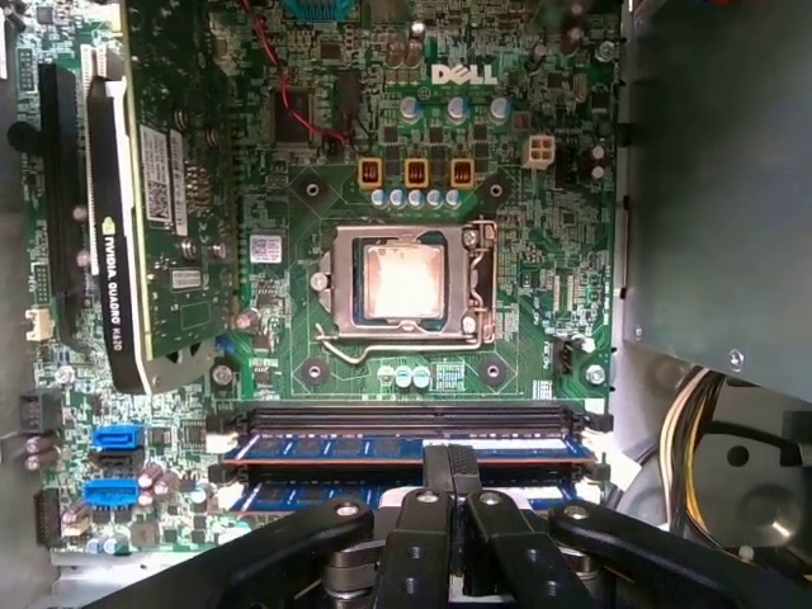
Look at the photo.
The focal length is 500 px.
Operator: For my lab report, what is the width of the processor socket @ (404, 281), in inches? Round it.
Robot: About 2 in.
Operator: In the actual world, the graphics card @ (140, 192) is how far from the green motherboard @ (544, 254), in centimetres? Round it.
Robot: About 15 cm.
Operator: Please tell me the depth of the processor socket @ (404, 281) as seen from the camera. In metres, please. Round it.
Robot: About 0.20 m.
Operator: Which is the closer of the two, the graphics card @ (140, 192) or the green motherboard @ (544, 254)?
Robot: The graphics card.
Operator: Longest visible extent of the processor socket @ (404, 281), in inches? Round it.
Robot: About 3 in.
